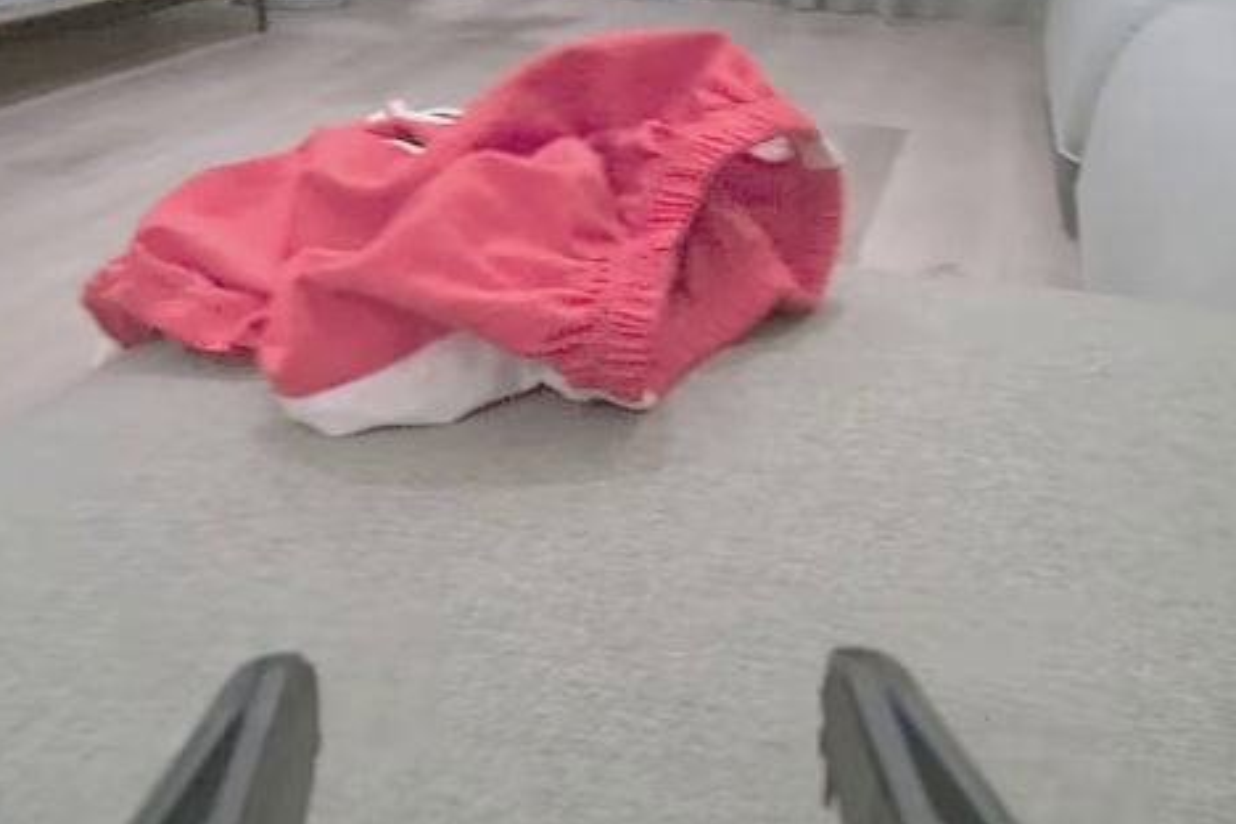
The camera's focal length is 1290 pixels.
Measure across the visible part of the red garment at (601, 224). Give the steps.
Real size: about 21.6 cm
Edges: (225, 353), (825, 148)
Size in the image = sqrt((825 - 225)^2 + (353 - 148)^2) = 634 px
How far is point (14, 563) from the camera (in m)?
0.319
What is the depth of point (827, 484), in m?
0.338
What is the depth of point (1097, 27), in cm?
176.2
